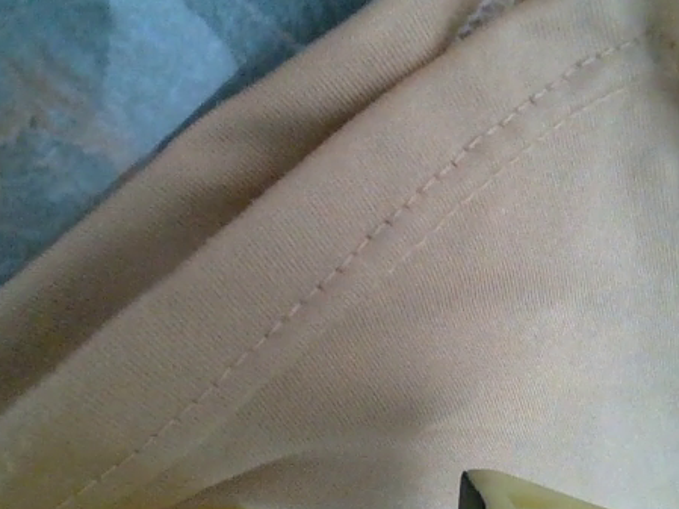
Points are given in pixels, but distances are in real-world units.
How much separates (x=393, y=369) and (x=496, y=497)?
2.4cm

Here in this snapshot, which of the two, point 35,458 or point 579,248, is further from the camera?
point 579,248

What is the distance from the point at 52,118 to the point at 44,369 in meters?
0.028

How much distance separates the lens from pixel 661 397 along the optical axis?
128mm

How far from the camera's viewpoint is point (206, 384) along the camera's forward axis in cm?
7.2

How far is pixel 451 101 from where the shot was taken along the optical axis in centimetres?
8.2

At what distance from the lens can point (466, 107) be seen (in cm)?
8.4

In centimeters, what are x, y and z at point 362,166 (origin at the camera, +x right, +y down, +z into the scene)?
(0.3, -1.1, 7.7)

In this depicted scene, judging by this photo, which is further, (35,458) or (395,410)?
(395,410)

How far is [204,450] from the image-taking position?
0.076 metres

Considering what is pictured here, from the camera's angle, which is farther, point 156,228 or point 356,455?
point 356,455

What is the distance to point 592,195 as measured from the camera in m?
0.101

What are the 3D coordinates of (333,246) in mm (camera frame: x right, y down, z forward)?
(-1, -1, 77)

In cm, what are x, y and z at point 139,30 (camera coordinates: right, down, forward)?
(-2.1, -2.4, 6.4)

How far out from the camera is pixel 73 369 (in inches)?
2.61

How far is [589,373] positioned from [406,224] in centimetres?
5.7

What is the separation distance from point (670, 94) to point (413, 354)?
0.211 feet

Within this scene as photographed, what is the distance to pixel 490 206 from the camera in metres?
0.092

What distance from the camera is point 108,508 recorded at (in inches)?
2.76

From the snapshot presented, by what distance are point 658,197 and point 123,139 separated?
9.2 cm

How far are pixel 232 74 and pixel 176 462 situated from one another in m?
0.048
